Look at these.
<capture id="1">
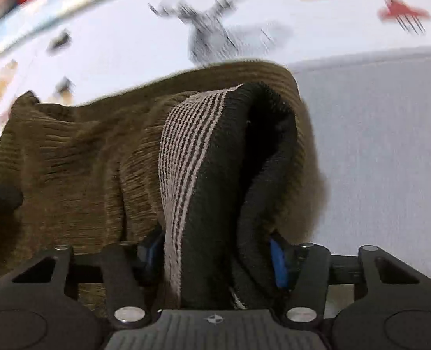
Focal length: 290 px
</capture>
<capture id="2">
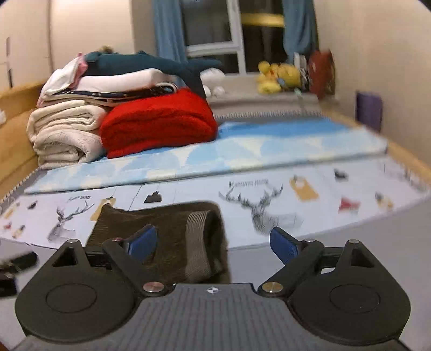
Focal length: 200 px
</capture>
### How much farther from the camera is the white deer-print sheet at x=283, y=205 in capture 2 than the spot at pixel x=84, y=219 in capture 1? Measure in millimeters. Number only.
291

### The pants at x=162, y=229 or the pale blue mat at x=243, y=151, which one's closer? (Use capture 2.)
pants

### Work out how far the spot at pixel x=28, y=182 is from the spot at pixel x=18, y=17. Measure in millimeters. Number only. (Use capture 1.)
758

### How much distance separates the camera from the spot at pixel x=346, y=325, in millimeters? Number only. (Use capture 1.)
52

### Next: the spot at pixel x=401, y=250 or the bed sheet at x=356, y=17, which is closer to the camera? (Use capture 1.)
spot at pixel x=401, y=250

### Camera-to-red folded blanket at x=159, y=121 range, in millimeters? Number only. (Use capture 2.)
824

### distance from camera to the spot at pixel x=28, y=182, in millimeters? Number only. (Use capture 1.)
214

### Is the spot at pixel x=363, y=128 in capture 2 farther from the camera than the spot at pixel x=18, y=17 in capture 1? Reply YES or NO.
YES.

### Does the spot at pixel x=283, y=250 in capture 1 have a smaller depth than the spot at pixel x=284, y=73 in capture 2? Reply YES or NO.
YES.

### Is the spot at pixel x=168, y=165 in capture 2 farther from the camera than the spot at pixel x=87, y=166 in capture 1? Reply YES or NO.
YES.

